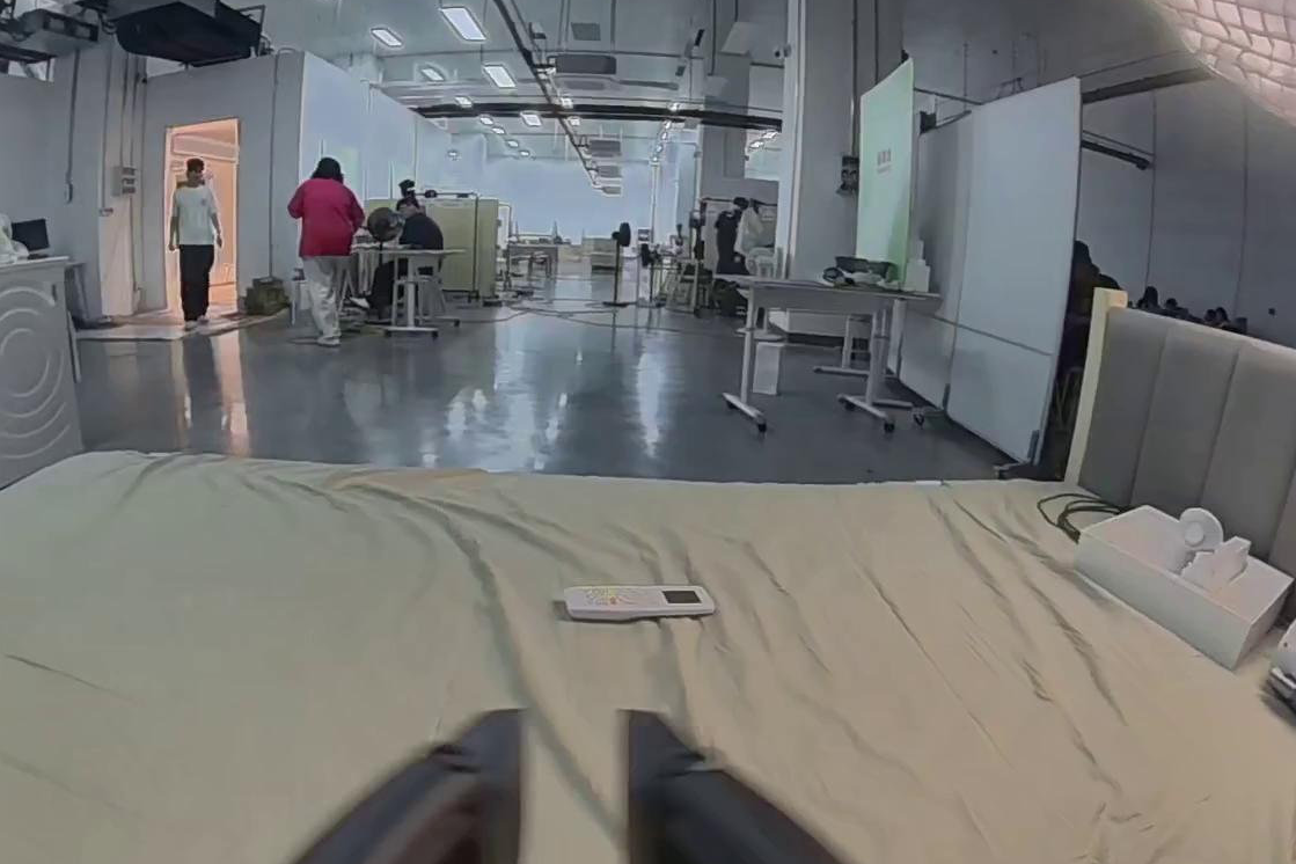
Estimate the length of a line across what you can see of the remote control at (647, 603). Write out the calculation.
True size: about 16.0 cm
Endpoints: (564, 603), (714, 603)
Apparent size = 714 - 564 = 150 px
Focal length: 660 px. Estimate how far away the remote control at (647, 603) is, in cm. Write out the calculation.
Distance from the camera = focal length * true size / apparent size = 660 * 16.0 / 150 = 70.4 cm
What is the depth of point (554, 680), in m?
0.553
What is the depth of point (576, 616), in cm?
65.2
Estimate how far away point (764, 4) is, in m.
6.012
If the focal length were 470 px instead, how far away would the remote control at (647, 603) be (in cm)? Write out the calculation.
Distance from the camera = focal length * true size / apparent size = 470 * 16.0 / 150 = 50.1 cm
